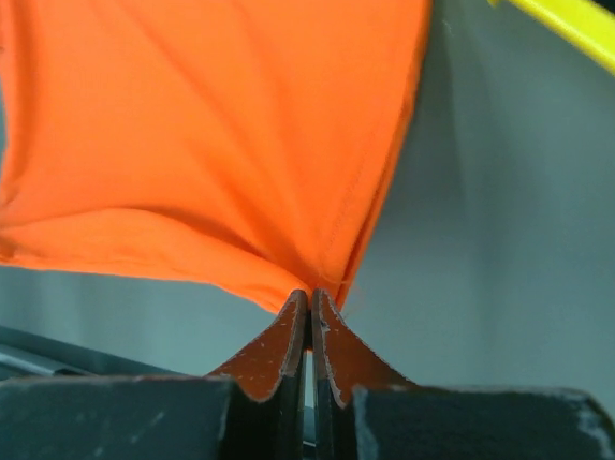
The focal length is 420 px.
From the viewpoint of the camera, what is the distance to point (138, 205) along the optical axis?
0.35 metres

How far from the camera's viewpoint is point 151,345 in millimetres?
393

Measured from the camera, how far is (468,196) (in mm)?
228

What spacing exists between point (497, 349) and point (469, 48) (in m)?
0.16

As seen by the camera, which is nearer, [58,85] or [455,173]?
[455,173]

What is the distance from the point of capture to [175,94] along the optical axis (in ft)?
1.08

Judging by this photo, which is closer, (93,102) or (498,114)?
(498,114)

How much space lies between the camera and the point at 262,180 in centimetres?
27.9

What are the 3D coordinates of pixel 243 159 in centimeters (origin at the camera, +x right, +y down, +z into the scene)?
(-4.4, -4.8, 28.9)

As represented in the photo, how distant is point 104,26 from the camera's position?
1.251ft

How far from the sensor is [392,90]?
236 millimetres

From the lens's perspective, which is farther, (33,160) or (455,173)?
(33,160)

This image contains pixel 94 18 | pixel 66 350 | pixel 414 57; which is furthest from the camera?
pixel 66 350

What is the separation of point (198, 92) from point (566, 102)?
24.0cm

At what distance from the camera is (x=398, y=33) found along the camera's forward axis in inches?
9.24

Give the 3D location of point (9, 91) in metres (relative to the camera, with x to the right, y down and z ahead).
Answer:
(-0.322, -0.149, 0.462)

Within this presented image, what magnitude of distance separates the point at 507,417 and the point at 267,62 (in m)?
0.28

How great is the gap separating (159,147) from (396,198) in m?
0.20

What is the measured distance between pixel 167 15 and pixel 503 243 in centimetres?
29.9

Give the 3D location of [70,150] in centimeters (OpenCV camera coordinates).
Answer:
(-23.3, -7.8, 41.8)

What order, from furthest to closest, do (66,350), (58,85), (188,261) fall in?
(66,350) > (58,85) > (188,261)

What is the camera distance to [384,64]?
23.9 centimetres

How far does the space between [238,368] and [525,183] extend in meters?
0.19
